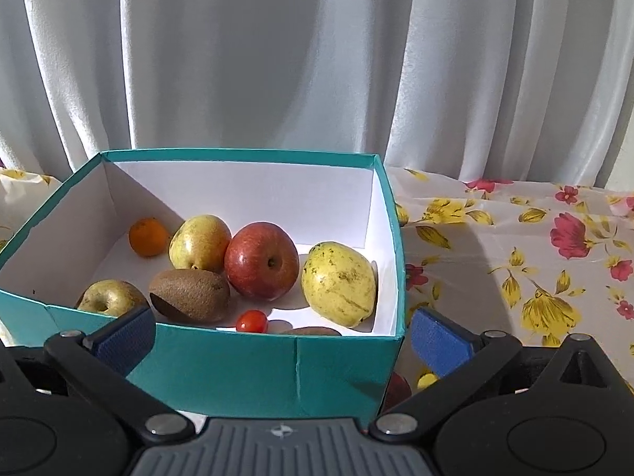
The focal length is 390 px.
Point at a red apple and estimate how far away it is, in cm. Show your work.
Location: (260, 260)
Opposite edges: (261, 222), (261, 299)
Size in the image = 299 - 222 = 77 px
Physical size: about 6.7 cm
Distance from the camera = focal length * physical size / size in the image = 390 * 6.7 / 77 = 33.9 cm
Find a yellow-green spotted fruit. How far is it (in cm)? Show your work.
Location: (335, 278)
Opposite edges: (327, 318), (353, 249)
Size in the image = sqrt((353 - 327)^2 + (318 - 249)^2) = 74 px
Physical size: about 5.9 cm
Distance from the camera = focal length * physical size / size in the image = 390 * 5.9 / 74 = 31.1 cm
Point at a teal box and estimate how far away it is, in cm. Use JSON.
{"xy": [318, 196], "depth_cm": 37.7}
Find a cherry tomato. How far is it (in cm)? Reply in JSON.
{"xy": [251, 321], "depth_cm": 30.7}
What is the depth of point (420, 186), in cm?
47.0
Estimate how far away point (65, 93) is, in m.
0.422
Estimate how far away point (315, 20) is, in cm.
42.3
